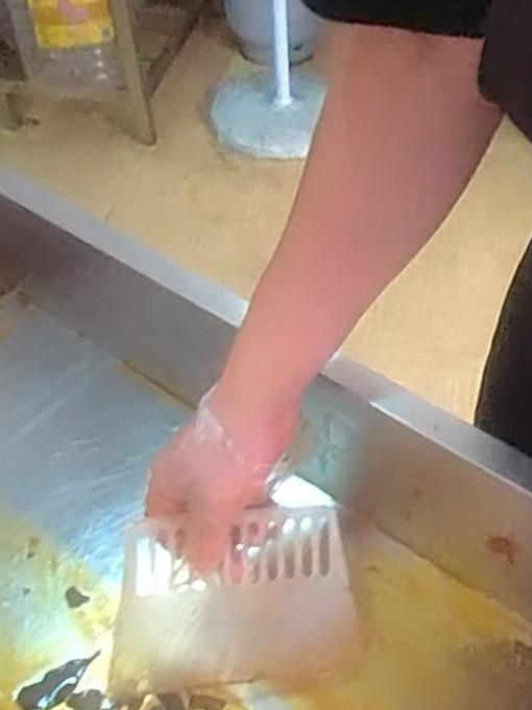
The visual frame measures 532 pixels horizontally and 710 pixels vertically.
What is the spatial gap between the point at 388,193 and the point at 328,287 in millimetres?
63

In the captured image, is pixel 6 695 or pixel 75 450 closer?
pixel 6 695

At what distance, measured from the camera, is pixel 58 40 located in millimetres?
1507

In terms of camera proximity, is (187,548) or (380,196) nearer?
(380,196)

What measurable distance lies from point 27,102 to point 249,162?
51.5 cm

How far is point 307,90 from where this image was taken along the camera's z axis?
5.906 feet

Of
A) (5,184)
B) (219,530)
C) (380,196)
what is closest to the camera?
(380,196)

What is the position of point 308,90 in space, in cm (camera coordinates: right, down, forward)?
(10.5, -62.9, 180.0)

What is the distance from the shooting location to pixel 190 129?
184.9 cm

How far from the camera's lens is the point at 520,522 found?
1.734 feet

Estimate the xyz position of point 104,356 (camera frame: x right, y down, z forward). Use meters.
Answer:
(-0.142, 0.001, 0.695)

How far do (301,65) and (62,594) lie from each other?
151.1cm

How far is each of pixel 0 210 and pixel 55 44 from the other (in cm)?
84.5

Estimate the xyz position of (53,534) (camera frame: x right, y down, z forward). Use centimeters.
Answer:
(-16.2, 13.8, 60.4)

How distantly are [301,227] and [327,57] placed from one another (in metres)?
1.537

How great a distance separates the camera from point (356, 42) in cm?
38.1

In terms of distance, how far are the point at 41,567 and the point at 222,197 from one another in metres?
1.234

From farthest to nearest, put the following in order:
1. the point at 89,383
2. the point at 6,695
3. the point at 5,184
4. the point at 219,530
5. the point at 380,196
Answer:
the point at 89,383 > the point at 5,184 > the point at 6,695 > the point at 219,530 > the point at 380,196

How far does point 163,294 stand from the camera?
71.3 cm

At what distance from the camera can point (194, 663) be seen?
1.614ft

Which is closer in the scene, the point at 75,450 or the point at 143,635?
the point at 143,635

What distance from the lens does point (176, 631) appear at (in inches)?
19.27

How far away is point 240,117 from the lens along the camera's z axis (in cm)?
182.2
